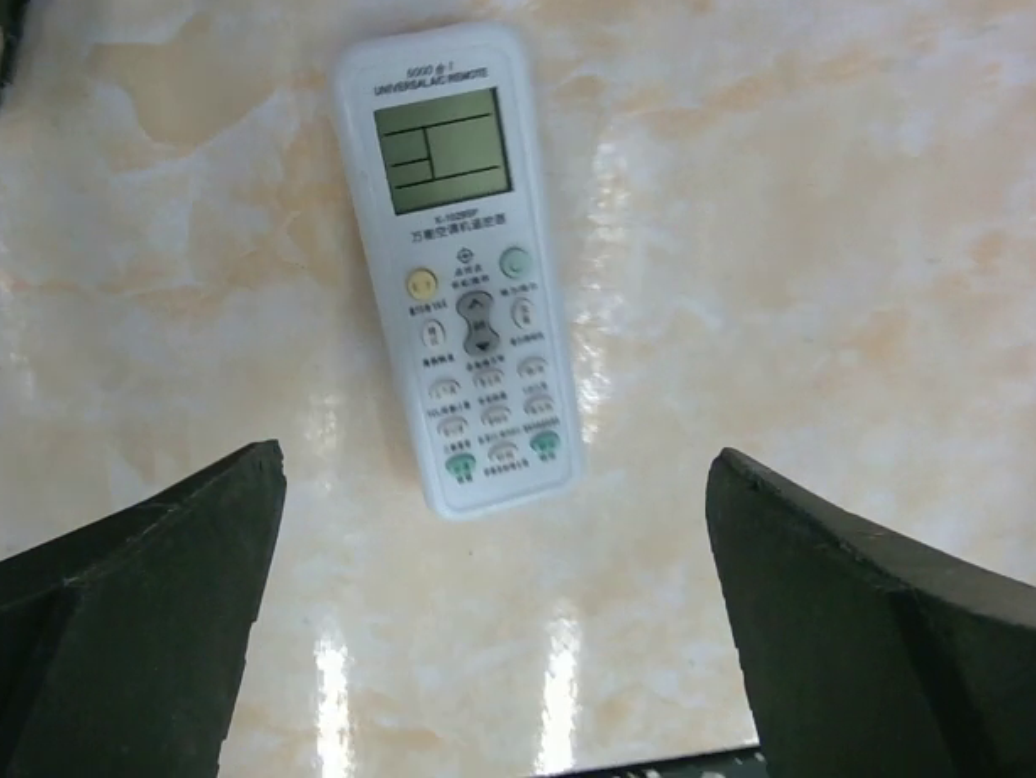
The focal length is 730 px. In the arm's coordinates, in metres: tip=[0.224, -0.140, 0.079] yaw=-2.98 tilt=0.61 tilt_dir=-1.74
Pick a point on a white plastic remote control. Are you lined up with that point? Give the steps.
White plastic remote control: at (432, 86)
Going straight down, the gripper lands at: (444, 388)
Gap right in the image ≈ -0.003 m
Gap up in the image ≈ 0.076 m
Image right, in the arm's axes = (cos(yaw), sin(yaw)) = (cos(-2.98), sin(-2.98)) = (-0.987, -0.161)
Image up, in the arm's axes = (-sin(yaw), cos(yaw)) = (0.161, -0.987)
Move = gap right * image right + gap up * image up = -0.003 * (-0.987, -0.161) + 0.076 * (0.161, -0.987) = (0.015, -0.075) m
Target = tip + move = (0.224, -0.140) + (0.015, -0.075) = (0.239, -0.215) m
Distance to move = sqrt(0.015^2 + (-0.075)^2) = 0.076 m
Lined up (within 0.02 m)? 0.076 >= 0.02, so no
